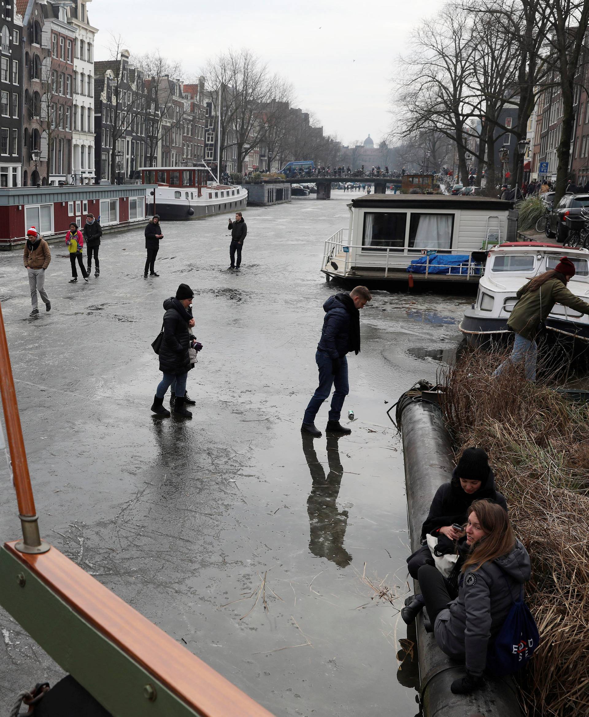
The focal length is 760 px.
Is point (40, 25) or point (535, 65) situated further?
point (40, 25)

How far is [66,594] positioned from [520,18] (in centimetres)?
3334

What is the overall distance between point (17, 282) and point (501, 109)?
34993 mm

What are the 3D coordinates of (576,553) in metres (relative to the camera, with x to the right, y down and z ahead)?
(1.68, 1.16, 4.51)

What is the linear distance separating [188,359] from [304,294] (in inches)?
434

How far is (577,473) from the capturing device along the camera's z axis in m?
6.19

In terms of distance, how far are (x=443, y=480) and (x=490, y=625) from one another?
2.77 m

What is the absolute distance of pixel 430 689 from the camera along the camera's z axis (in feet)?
12.9

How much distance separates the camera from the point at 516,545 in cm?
381

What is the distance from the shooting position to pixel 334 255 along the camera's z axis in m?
24.2

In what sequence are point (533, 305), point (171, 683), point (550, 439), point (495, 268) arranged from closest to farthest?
1. point (171, 683)
2. point (550, 439)
3. point (533, 305)
4. point (495, 268)

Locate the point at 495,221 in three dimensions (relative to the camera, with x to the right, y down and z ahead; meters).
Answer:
(5.69, -3.86, 21.48)

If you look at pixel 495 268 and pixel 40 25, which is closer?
pixel 495 268

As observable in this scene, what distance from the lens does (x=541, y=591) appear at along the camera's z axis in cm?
467

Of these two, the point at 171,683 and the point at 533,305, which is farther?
the point at 533,305

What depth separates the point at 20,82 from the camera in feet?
179

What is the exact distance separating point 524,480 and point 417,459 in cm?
124

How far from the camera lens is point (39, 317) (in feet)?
51.1

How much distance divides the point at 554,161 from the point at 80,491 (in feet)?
238

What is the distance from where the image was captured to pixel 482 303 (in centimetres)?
1352

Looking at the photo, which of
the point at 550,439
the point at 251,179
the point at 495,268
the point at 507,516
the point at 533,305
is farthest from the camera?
the point at 251,179

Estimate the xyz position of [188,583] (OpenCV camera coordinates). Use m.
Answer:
(-0.75, 1.60, 5.39)

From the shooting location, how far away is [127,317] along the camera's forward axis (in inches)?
621
